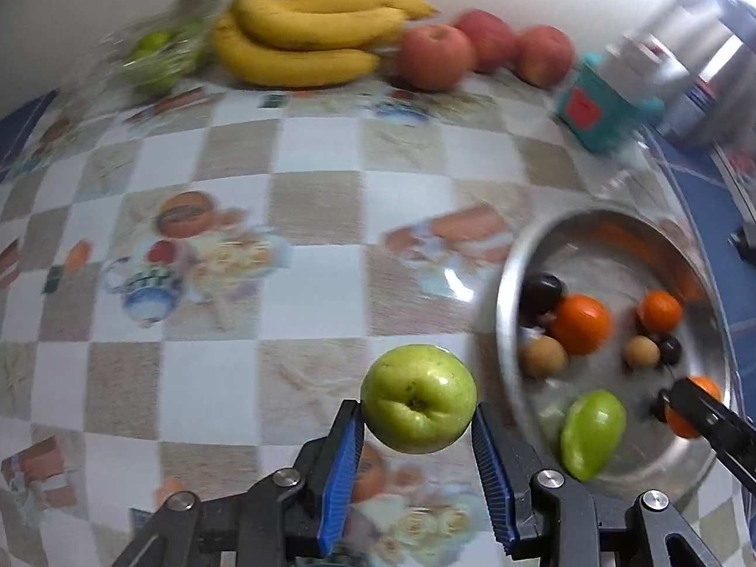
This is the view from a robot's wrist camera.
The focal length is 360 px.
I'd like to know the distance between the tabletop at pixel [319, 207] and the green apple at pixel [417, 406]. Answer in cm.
~17.7 cm

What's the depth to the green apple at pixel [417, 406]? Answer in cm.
Looks like 9.7 cm.

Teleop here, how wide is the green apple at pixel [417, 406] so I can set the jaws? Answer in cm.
Maybe 3.4 cm.

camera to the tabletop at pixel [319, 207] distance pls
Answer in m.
Maybe 0.230 m.

